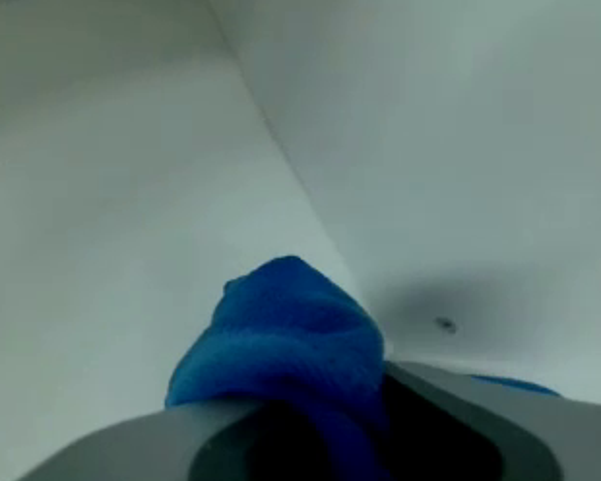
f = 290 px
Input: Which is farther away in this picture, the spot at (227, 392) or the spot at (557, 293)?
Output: The spot at (557, 293).
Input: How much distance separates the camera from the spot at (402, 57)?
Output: Approx. 4.0 inches.
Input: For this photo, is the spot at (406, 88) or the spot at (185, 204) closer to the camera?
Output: The spot at (406, 88).
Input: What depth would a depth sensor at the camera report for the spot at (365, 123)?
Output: Approx. 5.2 inches.
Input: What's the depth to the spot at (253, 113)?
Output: Approx. 6.6 inches.
